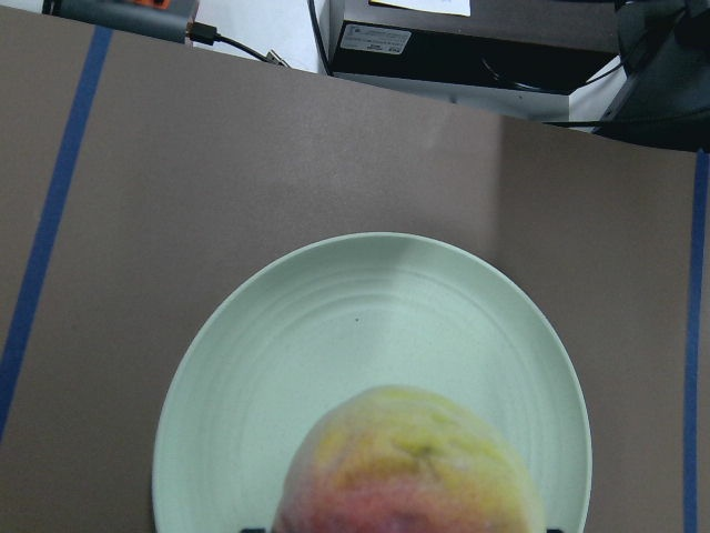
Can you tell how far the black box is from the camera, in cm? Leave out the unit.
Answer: 40.1
